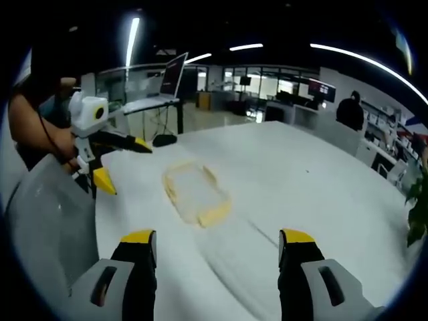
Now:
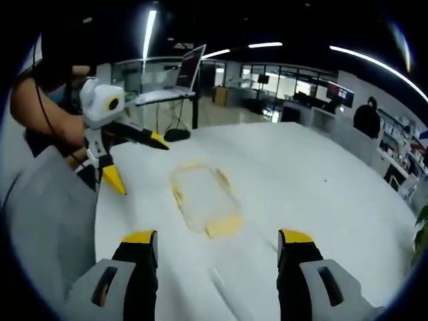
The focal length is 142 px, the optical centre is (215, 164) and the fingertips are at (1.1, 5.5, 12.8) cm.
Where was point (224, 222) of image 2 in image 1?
[215, 213]
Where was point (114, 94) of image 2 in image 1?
[99, 104]
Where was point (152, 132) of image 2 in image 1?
[136, 138]
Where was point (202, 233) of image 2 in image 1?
[196, 224]
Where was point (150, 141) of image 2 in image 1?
[135, 146]
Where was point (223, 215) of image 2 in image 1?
[213, 206]
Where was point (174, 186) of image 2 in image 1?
[167, 185]
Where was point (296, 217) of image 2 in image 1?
[283, 206]
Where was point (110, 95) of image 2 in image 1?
[95, 106]
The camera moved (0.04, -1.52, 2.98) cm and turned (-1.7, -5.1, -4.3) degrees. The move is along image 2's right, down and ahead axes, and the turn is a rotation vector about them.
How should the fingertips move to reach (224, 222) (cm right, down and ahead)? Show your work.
Match in image 1: (215, 213)
Lens distortion: too large to triangulate
Depth by eye ≈ 23.1 cm
Right of the camera ≈ 1.6 cm
Down from the camera ≈ 10.1 cm
Offset = (right, down, depth) - fingertips = (1.6, 10.1, 23.1) - (1.1, 5.5, 12.8) = (0.5, 4.6, 10.3) cm
Between the fingers? no
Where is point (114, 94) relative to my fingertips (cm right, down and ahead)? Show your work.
Match in image 1: (99, 104)
Lens distortion: too large to triangulate
Depth by eye ≈ 16.9 cm
Right of the camera ≈ -16.7 cm
Down from the camera ≈ -11.6 cm
Offset = (right, down, depth) - fingertips = (-16.7, -11.6, 16.9) - (1.1, 5.5, 12.8) = (-17.8, -17.1, 4.1) cm
Between the fingers? no
